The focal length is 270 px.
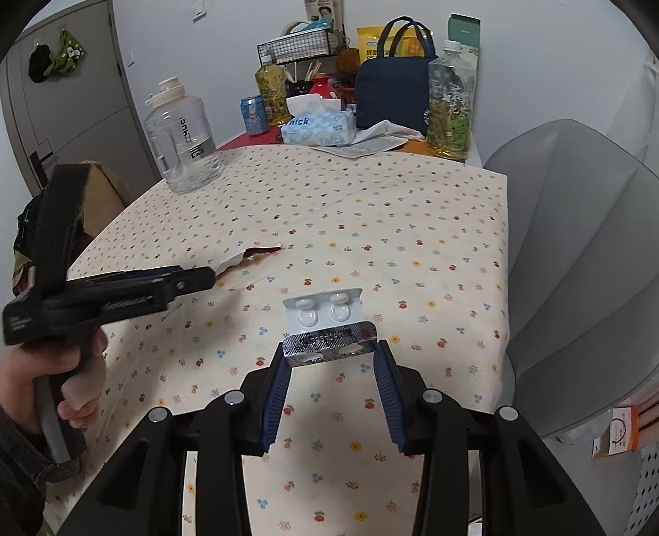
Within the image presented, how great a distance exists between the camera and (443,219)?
0.960ft

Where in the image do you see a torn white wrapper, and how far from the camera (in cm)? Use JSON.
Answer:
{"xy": [234, 260], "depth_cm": 25.6}

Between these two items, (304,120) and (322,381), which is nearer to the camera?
(322,381)

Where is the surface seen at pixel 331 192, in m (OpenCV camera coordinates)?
(0.002, -0.105, 0.357)

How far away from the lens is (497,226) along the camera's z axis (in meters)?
0.286

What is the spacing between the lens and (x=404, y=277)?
23.8 centimetres

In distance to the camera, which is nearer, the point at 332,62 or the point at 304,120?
the point at 304,120

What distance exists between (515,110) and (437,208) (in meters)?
0.669

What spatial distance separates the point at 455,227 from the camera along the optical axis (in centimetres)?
28.1

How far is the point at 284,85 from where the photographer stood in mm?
645

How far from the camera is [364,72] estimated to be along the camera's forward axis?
45.4cm

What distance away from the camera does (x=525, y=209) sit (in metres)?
0.380

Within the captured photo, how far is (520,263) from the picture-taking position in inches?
16.35

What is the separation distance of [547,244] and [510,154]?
17.7 centimetres

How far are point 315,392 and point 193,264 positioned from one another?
0.210 m

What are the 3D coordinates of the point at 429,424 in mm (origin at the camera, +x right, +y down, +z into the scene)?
(31, 48, 67)

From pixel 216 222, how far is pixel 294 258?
15.1 cm

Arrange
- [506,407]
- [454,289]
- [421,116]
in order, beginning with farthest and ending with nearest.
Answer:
[421,116]
[454,289]
[506,407]

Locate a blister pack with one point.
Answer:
[327, 325]
